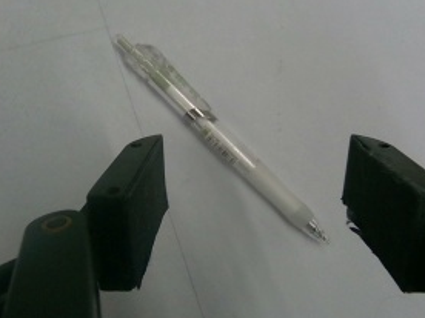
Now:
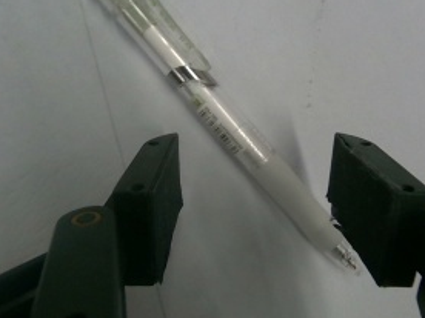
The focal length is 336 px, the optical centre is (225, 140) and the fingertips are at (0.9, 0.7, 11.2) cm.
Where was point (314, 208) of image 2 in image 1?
[290, 198]
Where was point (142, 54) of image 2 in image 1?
[165, 103]
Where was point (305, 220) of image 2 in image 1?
[286, 207]
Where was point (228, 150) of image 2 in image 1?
[228, 162]
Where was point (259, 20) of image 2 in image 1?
[240, 76]
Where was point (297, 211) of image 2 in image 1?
[279, 201]
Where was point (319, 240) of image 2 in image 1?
[296, 220]
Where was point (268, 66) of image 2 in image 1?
[249, 105]
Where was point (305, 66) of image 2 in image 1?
[274, 104]
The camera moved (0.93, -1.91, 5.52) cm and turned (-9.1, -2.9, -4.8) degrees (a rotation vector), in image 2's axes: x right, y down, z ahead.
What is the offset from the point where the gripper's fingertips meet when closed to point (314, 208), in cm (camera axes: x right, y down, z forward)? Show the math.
Same point in image 1: (290, 198)
Lens distortion: small
Corrected for the turn = (290, 198) rotated by (9.1, 2.9, 4.8) degrees = (304, 150)
Disparity in y = 150 − 208 = -58 px
Pixels from centre = 150 − 140 = 10 px
Depth = (focal length × move down − pixels from centre × move ahead) / disparity = (336 × (-1.91) − 10 × 5.52) / (-58) = (-641.76 − 55.2) / (-58) = -696.96 / (-58) = 12.0 cm
Right of the camera = (x − centre x) × depth / focal length = (314 − 225) × 12.0 / 336 = 3.2 cm
Down from the camera = (y − centre y) × depth / focal length = (208 − 140) × 12.0 / 336 = 2.4 cm
From the fingertips = (right, down, depth) − fingertips = (3.2, 2.4, 12.0) − (0.9, 0.7, 11.2) = (2.3, 1.7, 0.8) cm
Between the fingers? no
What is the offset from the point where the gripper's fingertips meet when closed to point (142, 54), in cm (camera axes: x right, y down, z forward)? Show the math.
Same point in image 1: (165, 103)
Lens distortion: small
Corrected for the turn = (165, 103) rotated by (9.1, 2.9, 4.8) degrees = (186, 44)
Disparity in x = 186 − 142 = 44 px
Pixels from centre = 186 − 225 = -39 px
Depth = (focal length × move right − pixels from centre × move ahead) / disparity = (336 × 0.93 − (-39) × 5.52) / 44 = (312.48 − (-215.28)) / 44 = 527.76 / 44 = 12.0 cm
Right of the camera = (x − centre x) × depth / focal length = (142 − 225) × 12.0 / 336 = -3.0 cm
Down from the camera = (y − centre y) × depth / focal length = (54 − 140) × 12.0 / 336 = -3.1 cm
From the fingertips = (right, down, depth) − fingertips = (-3.0, -3.1, 12.0) − (0.9, 0.7, 11.2) = (-3.9, -3.8, 0.8) cm
Between the fingers? no
